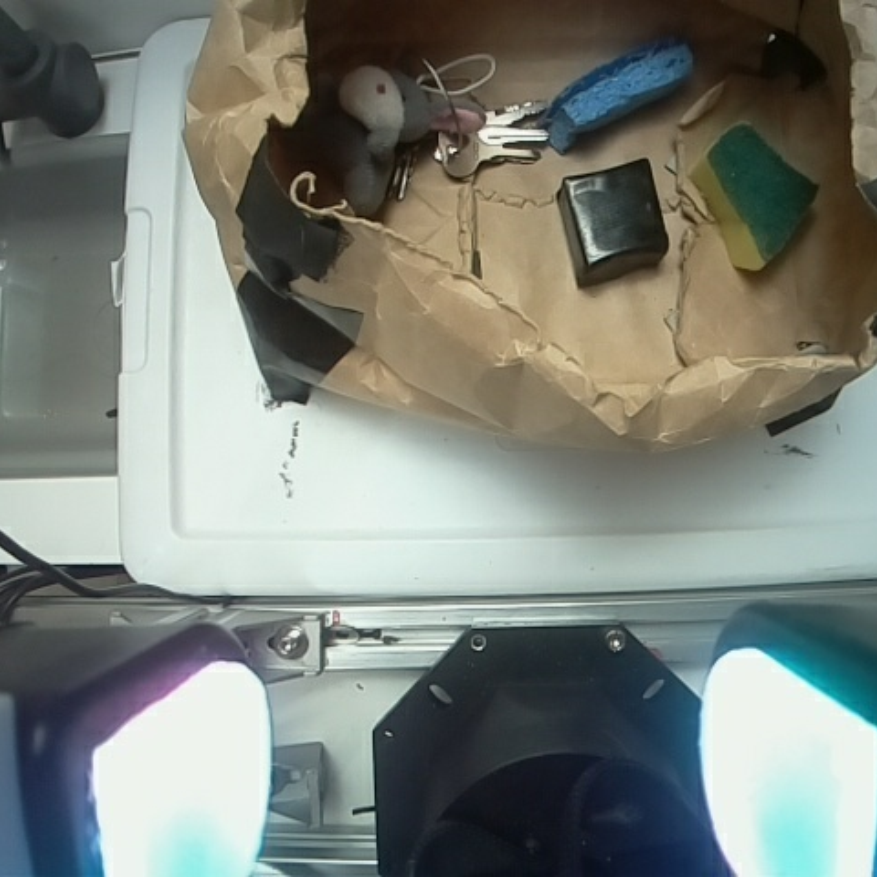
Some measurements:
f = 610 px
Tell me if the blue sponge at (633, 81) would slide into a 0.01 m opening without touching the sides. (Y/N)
N
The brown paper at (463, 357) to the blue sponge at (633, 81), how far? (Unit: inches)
7.1 in
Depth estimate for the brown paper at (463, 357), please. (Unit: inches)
7.0 in or so.
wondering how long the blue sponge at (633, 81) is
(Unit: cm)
Estimated 7.2 cm.
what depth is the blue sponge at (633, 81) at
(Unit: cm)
Roughly 26.3 cm from the viewpoint.
